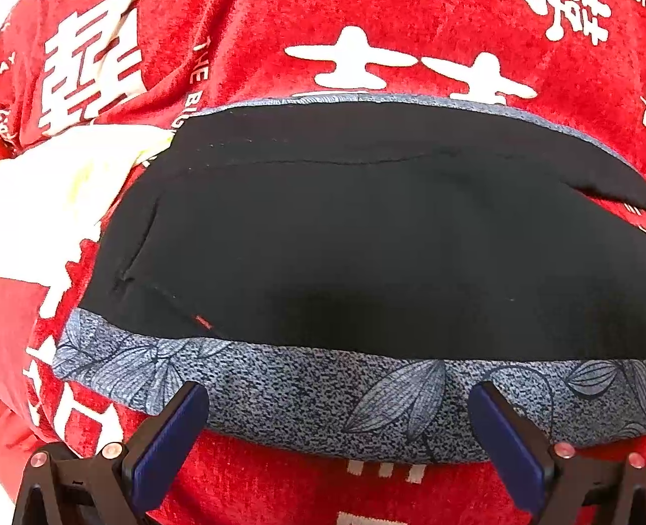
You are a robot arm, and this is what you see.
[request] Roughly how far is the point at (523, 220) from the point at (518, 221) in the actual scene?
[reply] 0.005 metres
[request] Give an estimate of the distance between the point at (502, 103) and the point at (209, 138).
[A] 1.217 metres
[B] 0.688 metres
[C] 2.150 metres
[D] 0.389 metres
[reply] D
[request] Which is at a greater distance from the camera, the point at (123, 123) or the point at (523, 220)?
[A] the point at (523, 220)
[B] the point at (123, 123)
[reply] B
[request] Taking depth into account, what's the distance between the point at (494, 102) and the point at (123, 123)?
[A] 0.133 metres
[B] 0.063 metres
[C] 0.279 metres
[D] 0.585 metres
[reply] D
